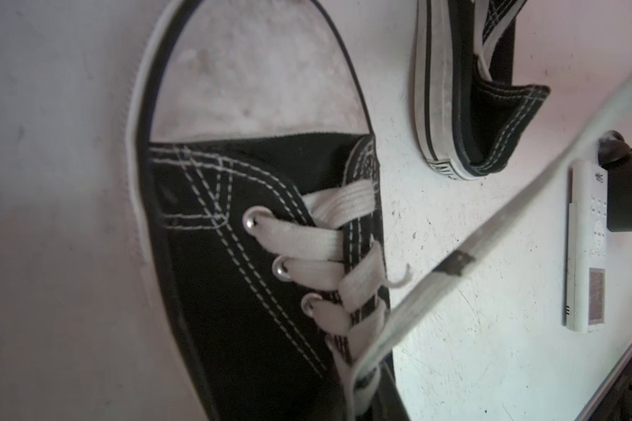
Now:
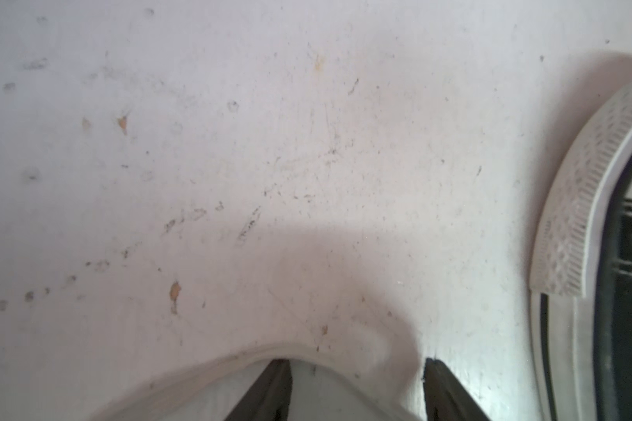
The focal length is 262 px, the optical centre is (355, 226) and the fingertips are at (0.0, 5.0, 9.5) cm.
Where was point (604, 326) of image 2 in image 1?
[170, 288]
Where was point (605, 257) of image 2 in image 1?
[151, 214]
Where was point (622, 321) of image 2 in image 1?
[184, 276]
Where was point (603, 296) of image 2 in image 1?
[162, 257]
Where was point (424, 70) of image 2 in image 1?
out of view
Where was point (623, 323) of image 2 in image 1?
[185, 278]
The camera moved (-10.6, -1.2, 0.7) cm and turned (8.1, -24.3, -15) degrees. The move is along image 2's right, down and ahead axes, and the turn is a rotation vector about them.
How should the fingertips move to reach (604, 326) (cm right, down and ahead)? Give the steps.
Same point in image 1: (170, 288)
Lens distortion: small
Without the rotation = (170, 288) rotated by (-8.1, 24.3, 15) degrees = (289, 284)
Shift in x = 289 - 604 = -315 px
Pixels from centre = 289 - 355 = -66 px
Depth = (focal length · move right - pixels from centre · move ahead) / shift = (262 · (-10.6) - (-66) · 0.7) / (-315) = (-2777.2 - (-46.2)) / (-315) = -2731 / (-315) = 8.7 cm
Right of the camera ≈ 8.2 cm
Down from the camera ≈ 3.1 cm
Offset = (right, down, depth) - fingertips = (8.2, 3.1, 8.7) - (0.0, 5.0, 9.5) = (8.2, -1.9, -0.8) cm
Would closing now pinch that exact spot? no
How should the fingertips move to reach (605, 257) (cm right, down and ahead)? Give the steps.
Same point in image 1: (151, 214)
Lens distortion: small
Without the rotation = (151, 214) rotated by (-8.1, 24.3, 15) degrees = (295, 220)
Shift in x = 295 - 605 = -310 px
Pixels from centre = 295 - 355 = -60 px
Depth = (focal length · move right - pixels from centre · move ahead) / shift = (262 · (-10.6) - (-60) · 0.7) / (-310) = (-2777.2 - (-42)) / (-310) = -2735.2 / (-310) = 8.8 cm
Right of the camera = (x - centre x) · depth / focal length = (605 - 355) · 8.8 / 262 = 8.4 cm
Down from the camera = (y - centre y) · depth / focal length = (257 - 226) · 8.8 / 262 = 1.0 cm
Offset = (right, down, depth) - fingertips = (8.4, 1.0, 8.8) - (0.0, 5.0, 9.5) = (8.4, -4.0, -0.7) cm
Would closing now pinch that exact spot? no
